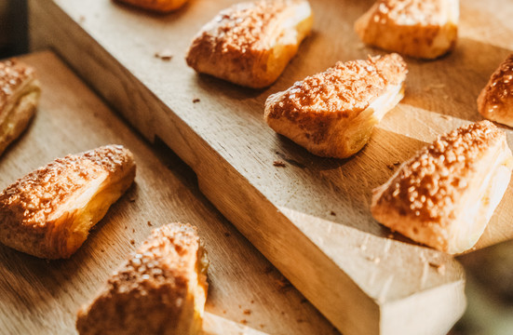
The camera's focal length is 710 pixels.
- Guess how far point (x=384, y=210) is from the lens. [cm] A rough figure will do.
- 38 cm
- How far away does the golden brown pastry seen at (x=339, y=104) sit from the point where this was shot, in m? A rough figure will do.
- 0.42 m
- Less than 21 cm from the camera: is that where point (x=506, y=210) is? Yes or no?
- no
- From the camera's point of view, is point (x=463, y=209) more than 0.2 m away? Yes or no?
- yes
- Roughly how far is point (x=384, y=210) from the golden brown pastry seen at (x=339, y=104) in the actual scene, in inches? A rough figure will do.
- 3 in
